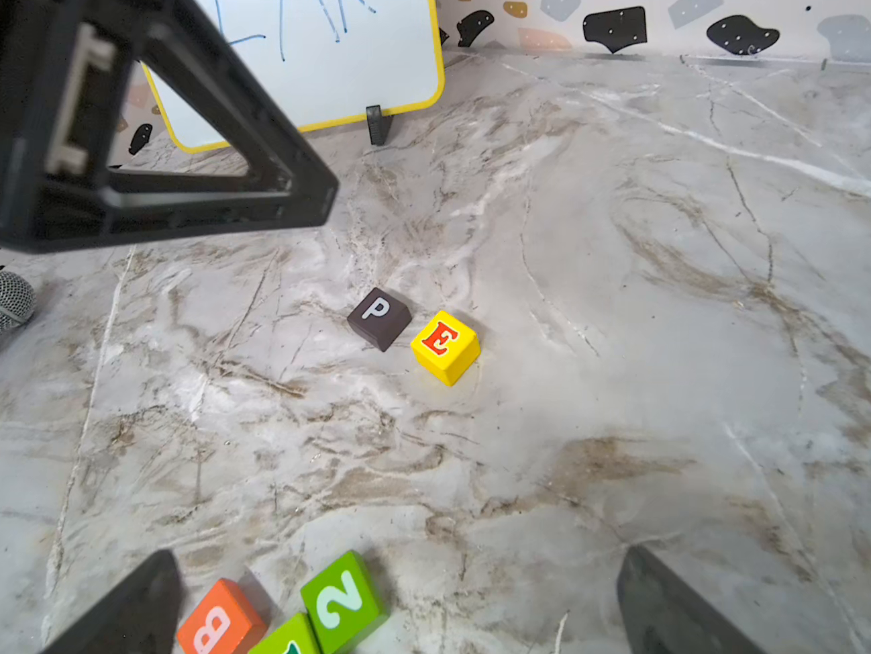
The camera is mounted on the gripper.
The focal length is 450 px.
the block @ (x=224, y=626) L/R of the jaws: left
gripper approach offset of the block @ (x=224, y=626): 0.06 m
